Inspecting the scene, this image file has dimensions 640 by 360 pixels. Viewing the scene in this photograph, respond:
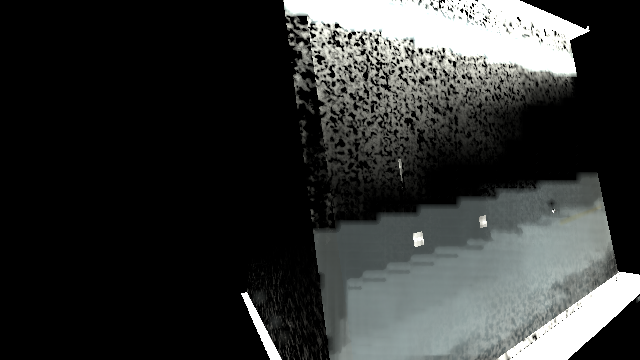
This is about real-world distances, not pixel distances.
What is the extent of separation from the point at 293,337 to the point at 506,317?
4.780 feet

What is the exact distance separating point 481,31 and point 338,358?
2.491 meters

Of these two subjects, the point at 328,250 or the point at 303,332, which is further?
the point at 303,332

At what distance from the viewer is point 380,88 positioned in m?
1.422

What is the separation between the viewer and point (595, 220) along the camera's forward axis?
2.443m

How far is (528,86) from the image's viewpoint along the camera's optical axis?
7.141ft

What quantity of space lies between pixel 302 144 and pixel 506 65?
6.706 feet

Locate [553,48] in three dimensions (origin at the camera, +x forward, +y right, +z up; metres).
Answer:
(2.491, 2.389, 1.345)

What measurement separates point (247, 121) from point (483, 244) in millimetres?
2175

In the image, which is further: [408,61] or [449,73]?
[449,73]

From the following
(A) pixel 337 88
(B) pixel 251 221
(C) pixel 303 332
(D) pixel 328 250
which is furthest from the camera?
(B) pixel 251 221

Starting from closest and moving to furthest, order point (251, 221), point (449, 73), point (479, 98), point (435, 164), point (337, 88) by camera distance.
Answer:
point (337, 88) → point (435, 164) → point (449, 73) → point (479, 98) → point (251, 221)

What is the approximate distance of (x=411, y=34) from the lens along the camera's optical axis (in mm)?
1592

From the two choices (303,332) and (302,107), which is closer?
(302,107)

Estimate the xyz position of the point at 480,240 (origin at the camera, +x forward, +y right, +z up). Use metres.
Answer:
(1.647, 1.086, -0.409)

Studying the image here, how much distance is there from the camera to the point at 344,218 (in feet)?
3.999

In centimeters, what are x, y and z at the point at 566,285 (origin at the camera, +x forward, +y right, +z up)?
(205.8, 208.3, -89.1)

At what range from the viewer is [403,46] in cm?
154.6

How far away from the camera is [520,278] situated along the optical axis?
1.791 meters

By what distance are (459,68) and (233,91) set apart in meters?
2.402

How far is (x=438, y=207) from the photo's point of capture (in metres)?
1.512

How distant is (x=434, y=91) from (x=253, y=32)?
1.371 m

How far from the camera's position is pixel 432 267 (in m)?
1.433
